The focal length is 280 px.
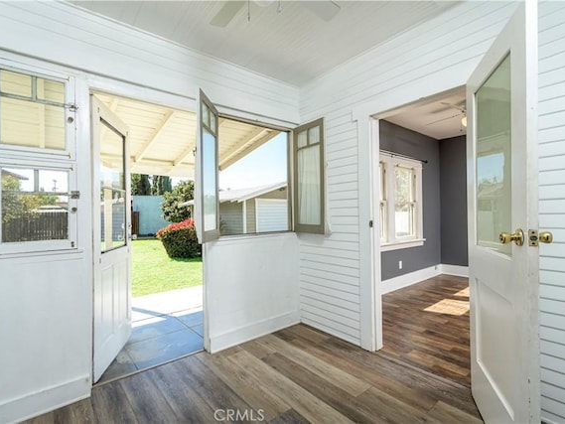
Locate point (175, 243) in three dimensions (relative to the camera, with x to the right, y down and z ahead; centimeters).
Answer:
(-316, 94, 820)

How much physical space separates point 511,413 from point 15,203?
120 inches

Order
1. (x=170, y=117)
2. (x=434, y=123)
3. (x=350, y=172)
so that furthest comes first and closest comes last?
(x=434, y=123), (x=170, y=117), (x=350, y=172)

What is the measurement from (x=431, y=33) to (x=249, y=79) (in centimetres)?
175

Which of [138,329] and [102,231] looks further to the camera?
[138,329]

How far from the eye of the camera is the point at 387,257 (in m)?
4.62

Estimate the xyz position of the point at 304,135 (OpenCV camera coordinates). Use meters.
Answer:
(0.26, -0.91, 3.32)

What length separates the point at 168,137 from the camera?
4.44m

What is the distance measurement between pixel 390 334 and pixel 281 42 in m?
3.13

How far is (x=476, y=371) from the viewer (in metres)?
1.84

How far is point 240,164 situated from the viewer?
3.19 m

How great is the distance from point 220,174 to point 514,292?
102 inches

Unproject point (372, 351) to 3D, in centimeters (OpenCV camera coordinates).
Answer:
(85, 131, 261)

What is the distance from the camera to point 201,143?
7.44ft

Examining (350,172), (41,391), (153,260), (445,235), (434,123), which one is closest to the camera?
(41,391)

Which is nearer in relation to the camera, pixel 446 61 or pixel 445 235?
pixel 446 61

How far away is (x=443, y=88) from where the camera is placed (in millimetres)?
2169

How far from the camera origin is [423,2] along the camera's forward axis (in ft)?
6.77

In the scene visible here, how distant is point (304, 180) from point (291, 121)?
0.73 meters

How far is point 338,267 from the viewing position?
299 cm

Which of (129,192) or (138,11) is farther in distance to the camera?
(129,192)

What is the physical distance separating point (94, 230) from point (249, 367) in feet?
5.54

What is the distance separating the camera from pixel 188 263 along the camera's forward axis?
749 centimetres
